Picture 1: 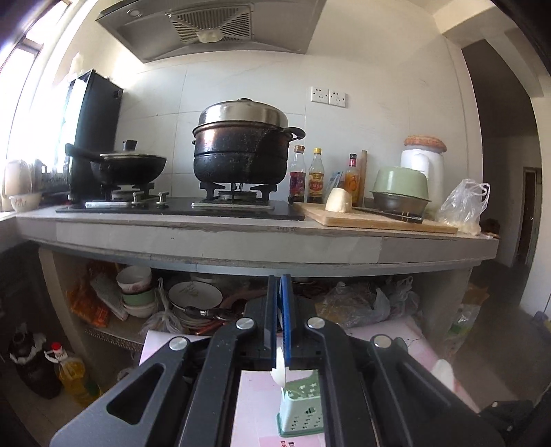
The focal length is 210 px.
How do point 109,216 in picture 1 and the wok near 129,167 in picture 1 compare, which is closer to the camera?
Point 109,216 in picture 1
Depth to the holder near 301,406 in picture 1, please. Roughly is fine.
196 millimetres
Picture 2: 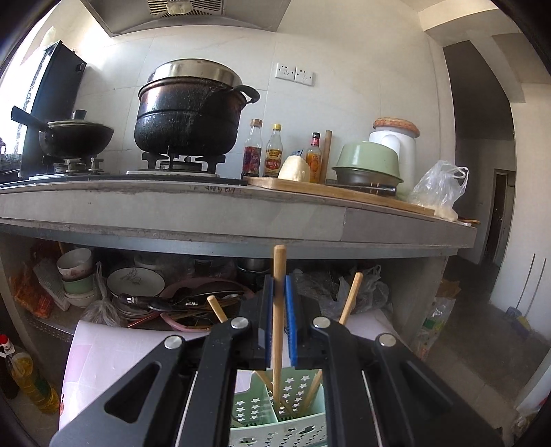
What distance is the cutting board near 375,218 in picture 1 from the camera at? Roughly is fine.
430 millimetres
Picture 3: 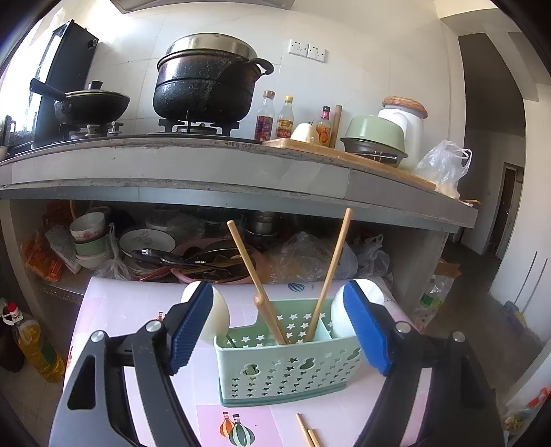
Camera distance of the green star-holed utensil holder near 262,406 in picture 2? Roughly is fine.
191 millimetres
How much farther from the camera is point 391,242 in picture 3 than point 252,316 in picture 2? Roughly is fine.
577 millimetres
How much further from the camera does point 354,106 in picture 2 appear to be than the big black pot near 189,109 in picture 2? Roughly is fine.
496 millimetres
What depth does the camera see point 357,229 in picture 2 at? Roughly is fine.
338 millimetres
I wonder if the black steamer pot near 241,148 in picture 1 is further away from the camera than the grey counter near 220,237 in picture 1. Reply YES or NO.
YES
